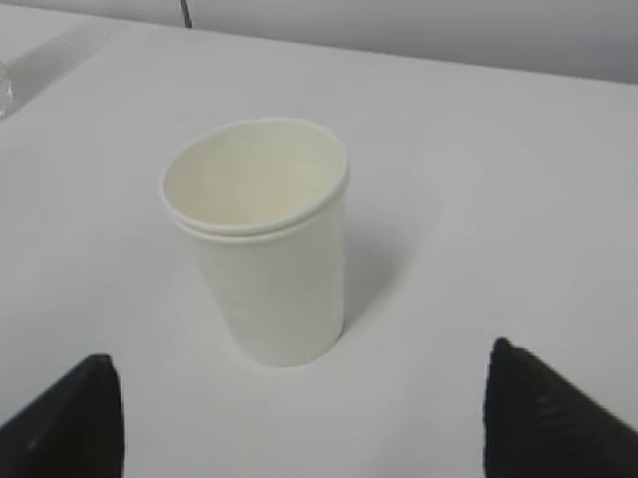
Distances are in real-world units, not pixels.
range point <485, 132> to point <91, 328> ... 261mm.
larger camera distance point <185, 47> or point <91, 328> ... Point <185, 47>.
point <485, 132> depth (from camera) ... 430mm.
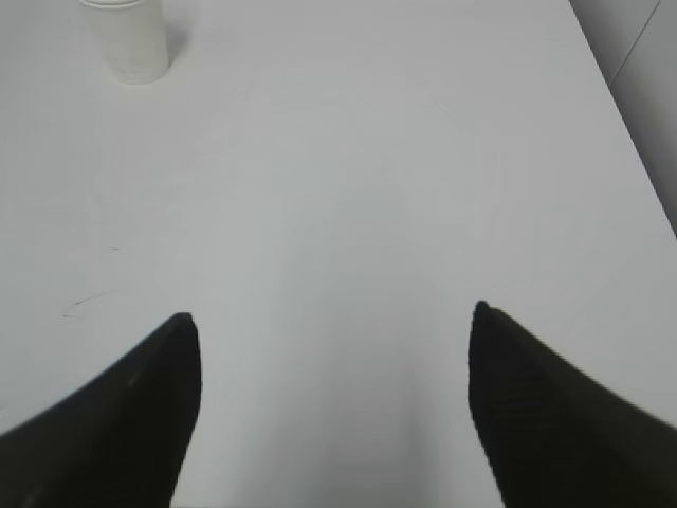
range point <618, 391> to point <154, 292> ... 316mm.
larger camera distance point <94, 454> or point <403, 35> ... Point <403, 35>.
point <176, 419> depth (from camera) ... 103mm.
